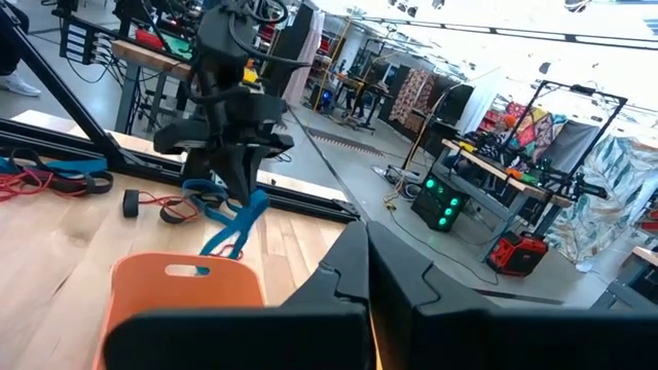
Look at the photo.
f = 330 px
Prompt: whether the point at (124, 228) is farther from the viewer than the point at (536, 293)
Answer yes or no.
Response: No.

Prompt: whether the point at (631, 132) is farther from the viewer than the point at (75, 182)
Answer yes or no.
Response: Yes.

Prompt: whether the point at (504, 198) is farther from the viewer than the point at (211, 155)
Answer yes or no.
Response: Yes.

